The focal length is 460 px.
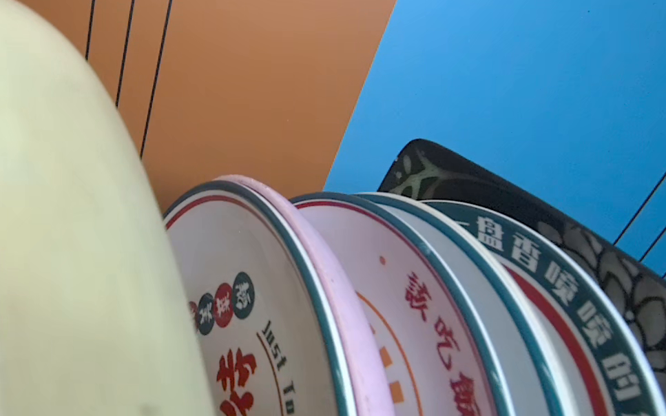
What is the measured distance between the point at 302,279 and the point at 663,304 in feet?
0.456

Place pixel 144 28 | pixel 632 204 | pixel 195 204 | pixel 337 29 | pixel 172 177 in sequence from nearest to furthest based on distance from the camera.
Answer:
pixel 195 204, pixel 144 28, pixel 337 29, pixel 172 177, pixel 632 204

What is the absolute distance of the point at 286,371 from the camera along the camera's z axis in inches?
6.73

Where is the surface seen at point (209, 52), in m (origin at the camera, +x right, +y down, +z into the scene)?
(-0.121, -0.144, 0.438)

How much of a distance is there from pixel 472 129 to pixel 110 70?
0.372 meters

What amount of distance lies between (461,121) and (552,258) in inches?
12.41

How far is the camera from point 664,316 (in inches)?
8.39

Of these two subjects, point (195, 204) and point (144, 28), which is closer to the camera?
point (195, 204)

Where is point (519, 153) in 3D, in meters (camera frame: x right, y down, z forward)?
(0.177, -0.054, 0.553)

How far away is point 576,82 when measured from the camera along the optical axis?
52.8 cm

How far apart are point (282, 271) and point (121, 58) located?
35.6 centimetres

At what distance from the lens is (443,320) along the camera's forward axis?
18.2 cm

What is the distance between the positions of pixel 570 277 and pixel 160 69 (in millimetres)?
370

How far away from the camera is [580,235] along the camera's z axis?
0.233 metres

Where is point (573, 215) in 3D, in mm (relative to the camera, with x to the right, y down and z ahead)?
(239, 6, 597)

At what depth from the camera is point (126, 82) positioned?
434 mm

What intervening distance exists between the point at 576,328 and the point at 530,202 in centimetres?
5.3

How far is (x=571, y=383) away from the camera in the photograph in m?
0.221

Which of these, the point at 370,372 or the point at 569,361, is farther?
the point at 569,361

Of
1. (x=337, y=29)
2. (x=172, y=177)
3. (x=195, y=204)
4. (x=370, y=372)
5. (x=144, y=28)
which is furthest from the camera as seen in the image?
(x=172, y=177)

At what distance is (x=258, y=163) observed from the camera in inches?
19.80

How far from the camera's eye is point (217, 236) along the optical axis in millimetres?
207

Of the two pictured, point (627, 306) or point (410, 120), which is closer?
point (627, 306)
